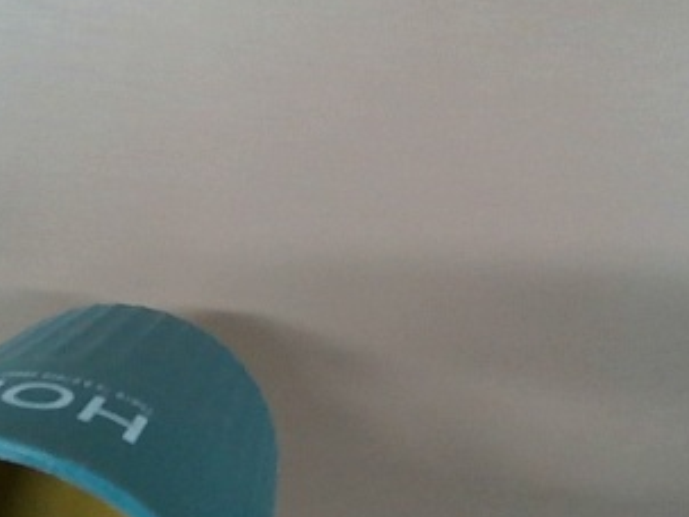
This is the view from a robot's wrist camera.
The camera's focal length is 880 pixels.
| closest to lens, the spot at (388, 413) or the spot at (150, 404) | spot at (150, 404) |
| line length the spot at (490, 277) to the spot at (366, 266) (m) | 0.035 |
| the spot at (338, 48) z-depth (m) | 0.237 |
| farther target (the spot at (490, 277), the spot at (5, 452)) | spot at (490, 277) |
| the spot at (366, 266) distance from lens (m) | 0.247 |
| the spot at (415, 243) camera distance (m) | 0.245 |
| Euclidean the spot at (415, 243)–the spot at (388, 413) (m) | 0.050 |
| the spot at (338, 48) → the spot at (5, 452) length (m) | 0.152 |
